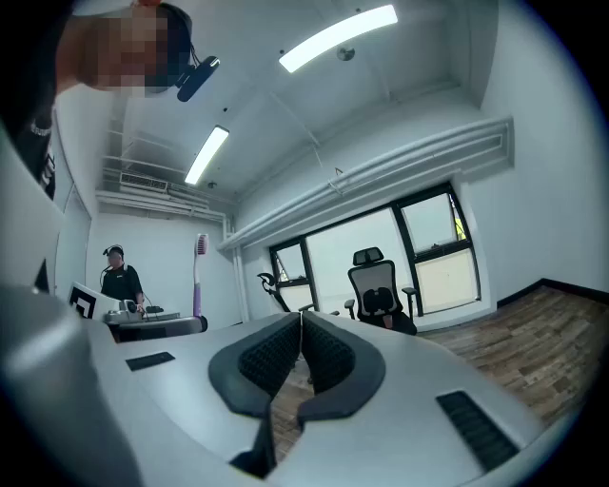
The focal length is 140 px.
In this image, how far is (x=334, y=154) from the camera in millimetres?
2076

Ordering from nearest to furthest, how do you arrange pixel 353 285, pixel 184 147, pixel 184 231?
pixel 353 285, pixel 184 147, pixel 184 231

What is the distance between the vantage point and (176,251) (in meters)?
2.317

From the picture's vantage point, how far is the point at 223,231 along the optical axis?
3.128 meters

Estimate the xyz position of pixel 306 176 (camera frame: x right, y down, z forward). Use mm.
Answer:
(65, -1112, 2354)

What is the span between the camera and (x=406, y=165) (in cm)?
142.1

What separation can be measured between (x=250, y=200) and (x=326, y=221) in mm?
1967

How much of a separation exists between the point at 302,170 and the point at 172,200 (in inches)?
103.28

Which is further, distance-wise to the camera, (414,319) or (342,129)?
(342,129)

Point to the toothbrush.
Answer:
[197, 299]

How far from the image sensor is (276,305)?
9.537 feet

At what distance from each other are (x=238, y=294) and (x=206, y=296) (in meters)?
0.728

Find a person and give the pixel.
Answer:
(119,277)

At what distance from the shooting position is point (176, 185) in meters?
2.274

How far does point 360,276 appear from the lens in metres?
1.579

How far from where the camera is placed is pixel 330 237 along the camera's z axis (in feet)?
8.455

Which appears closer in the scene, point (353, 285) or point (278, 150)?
point (353, 285)

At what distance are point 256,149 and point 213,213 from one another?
5.625 feet

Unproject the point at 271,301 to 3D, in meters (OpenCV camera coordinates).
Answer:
(-0.659, 1.287, 2.833)
